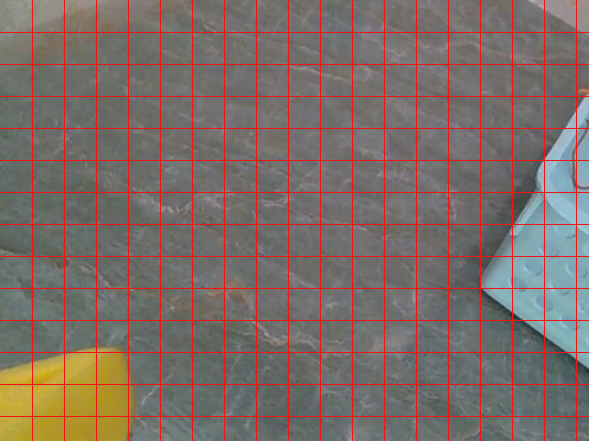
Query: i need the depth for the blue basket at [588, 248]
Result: 254 millimetres
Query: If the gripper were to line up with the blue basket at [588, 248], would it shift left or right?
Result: right
